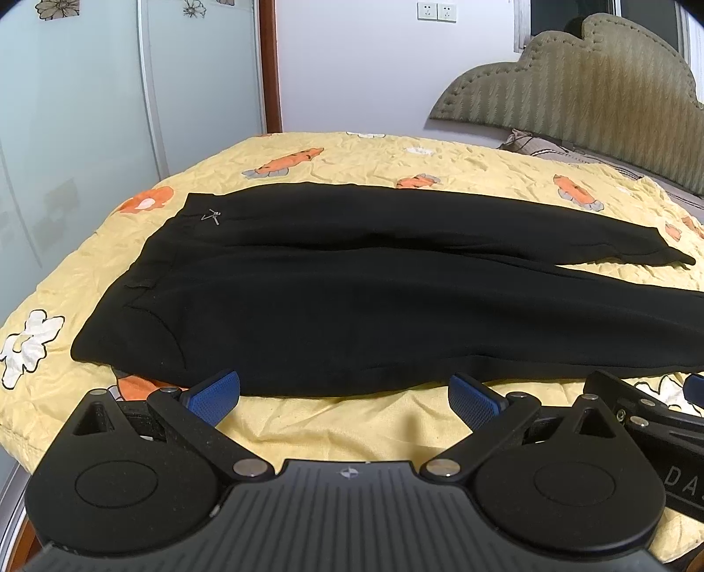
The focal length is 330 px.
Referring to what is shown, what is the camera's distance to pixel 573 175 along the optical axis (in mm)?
638

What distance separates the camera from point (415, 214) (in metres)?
0.353

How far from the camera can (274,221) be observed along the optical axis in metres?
0.354

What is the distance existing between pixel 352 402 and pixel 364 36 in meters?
1.545

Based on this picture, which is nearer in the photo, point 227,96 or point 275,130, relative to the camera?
point 227,96

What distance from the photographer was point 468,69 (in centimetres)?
112.6

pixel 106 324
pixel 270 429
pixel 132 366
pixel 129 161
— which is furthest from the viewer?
pixel 129 161

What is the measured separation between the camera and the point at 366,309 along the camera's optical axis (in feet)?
0.787

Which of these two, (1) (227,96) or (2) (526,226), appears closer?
(2) (526,226)

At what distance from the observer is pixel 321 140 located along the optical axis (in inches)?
29.55

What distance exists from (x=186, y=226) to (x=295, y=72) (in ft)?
4.453

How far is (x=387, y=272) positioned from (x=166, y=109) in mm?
937

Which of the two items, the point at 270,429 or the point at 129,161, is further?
the point at 129,161

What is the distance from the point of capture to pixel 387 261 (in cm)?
27.7

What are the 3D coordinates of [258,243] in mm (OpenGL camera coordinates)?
(-94, 53, -331)

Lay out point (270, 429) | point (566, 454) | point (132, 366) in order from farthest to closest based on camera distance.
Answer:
point (132, 366) → point (270, 429) → point (566, 454)

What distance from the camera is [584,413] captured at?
7.4cm

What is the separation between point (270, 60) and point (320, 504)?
1.688 m

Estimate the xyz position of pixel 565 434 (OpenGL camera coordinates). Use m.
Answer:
(0.055, -0.036, -0.064)

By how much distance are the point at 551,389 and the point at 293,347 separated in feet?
0.612

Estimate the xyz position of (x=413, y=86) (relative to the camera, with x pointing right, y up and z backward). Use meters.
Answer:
(0.290, 0.935, -1.240)

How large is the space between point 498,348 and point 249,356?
0.553ft

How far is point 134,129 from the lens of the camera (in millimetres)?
657
